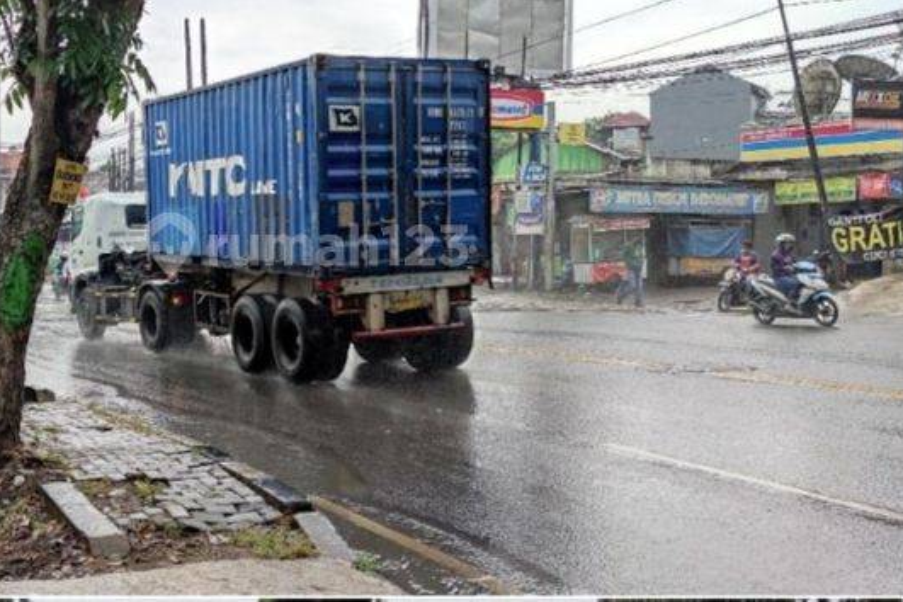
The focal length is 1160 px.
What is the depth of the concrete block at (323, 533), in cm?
636.7
